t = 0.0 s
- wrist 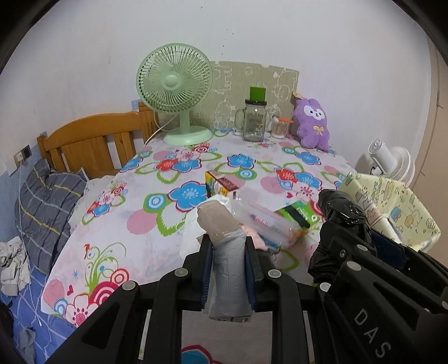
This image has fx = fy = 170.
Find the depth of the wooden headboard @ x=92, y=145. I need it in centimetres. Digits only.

64.4

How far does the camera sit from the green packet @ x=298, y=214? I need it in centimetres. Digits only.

25.4

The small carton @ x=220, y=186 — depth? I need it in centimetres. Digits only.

26.3

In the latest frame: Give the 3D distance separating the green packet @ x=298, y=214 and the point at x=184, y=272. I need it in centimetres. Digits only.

22.3

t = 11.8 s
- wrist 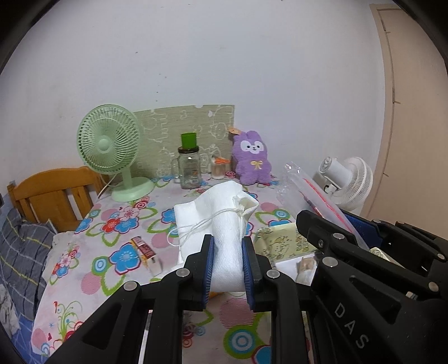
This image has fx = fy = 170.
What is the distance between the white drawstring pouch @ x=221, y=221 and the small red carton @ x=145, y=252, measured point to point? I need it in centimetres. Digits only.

21.5

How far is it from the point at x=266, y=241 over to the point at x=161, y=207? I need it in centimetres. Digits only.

33.8

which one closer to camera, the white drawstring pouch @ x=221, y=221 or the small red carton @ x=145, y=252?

white drawstring pouch

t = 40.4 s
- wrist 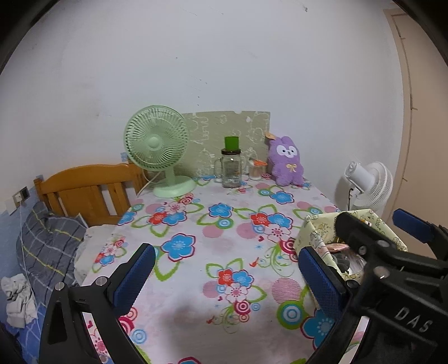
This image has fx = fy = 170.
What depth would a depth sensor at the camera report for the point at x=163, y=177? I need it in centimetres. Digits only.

74.9

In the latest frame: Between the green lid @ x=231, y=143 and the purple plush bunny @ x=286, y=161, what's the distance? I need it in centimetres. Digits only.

22.7

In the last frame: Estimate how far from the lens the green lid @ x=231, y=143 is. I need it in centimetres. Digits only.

58.5

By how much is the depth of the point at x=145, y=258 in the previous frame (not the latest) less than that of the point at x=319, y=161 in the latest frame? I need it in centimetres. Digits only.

51.6

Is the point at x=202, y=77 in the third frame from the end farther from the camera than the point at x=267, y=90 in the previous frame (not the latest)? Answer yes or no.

no

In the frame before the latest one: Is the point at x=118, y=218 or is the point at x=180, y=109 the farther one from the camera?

point at x=180, y=109

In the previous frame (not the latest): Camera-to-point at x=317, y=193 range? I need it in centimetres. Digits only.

12.1

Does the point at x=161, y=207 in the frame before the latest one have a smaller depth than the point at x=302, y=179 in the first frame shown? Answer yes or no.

no

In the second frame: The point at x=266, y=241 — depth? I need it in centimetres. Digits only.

26.1

